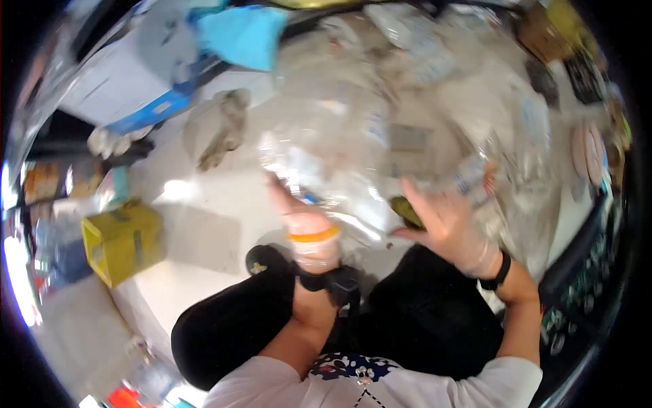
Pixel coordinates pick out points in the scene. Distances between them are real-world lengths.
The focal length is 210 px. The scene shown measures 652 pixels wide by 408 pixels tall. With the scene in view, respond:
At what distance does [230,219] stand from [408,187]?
54.1 centimetres

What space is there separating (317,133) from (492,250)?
28.7 cm

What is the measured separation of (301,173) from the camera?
0.23 meters

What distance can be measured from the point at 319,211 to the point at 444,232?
0.14 meters

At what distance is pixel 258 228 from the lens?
0.60 metres

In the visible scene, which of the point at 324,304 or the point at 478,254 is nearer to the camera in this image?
the point at 478,254

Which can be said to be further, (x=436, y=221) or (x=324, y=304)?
(x=324, y=304)

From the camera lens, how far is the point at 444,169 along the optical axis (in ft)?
1.50

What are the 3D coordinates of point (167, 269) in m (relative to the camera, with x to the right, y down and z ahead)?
(-0.600, 0.274, 0.621)

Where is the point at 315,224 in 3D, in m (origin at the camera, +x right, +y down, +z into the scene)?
(-0.006, 0.029, 0.233)

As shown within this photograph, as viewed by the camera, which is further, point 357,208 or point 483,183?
point 483,183

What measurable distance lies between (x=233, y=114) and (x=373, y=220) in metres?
0.54

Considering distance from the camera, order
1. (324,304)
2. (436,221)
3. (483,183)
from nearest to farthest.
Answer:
1. (436,221)
2. (324,304)
3. (483,183)

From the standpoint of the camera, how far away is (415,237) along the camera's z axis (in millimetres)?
238

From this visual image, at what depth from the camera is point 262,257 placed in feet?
1.73

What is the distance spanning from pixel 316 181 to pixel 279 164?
4.9 centimetres

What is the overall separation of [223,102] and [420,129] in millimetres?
585

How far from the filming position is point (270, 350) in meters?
0.23

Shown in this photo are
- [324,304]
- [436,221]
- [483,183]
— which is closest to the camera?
[436,221]

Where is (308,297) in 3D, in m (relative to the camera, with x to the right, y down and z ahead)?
(-0.018, 0.143, 0.278)

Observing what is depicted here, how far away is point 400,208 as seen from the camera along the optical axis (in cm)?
25.5

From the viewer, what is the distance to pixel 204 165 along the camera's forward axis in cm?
58.0

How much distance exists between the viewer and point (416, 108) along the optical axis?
474 millimetres
